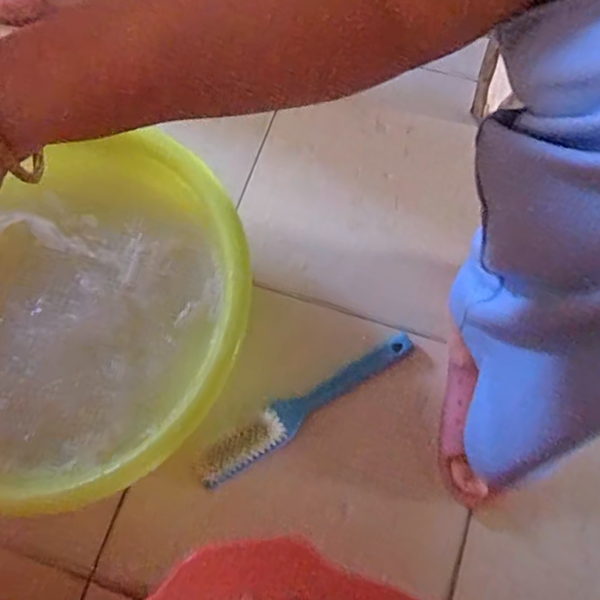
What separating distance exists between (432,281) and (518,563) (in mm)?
257

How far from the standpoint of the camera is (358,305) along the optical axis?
0.578 m

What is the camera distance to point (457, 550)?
507 mm

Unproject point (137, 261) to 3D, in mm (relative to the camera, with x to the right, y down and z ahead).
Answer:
(-149, -35, 544)

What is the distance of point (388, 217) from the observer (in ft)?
1.999

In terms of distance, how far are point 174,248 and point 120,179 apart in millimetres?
81

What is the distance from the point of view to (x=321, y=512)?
522 mm

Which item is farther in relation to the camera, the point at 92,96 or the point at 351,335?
the point at 351,335

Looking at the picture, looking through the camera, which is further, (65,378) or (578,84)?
(65,378)

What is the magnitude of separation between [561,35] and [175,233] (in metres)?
0.408

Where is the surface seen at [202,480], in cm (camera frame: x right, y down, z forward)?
(-8.5, 15.8, 51.9)

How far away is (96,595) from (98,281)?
0.273 m

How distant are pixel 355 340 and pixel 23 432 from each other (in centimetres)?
30.2

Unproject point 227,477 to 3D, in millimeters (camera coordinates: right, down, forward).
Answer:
(-64, 155, 517)

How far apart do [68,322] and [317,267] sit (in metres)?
0.241

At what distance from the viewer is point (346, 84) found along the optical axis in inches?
10.54

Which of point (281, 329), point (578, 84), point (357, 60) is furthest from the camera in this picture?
point (281, 329)

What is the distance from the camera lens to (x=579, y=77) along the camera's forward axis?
189 mm

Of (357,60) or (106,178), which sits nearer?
(357,60)

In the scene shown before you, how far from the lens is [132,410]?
1.670ft

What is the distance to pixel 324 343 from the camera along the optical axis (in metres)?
0.564

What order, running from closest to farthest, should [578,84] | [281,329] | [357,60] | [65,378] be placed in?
[578,84]
[357,60]
[65,378]
[281,329]

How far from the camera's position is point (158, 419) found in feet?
1.649
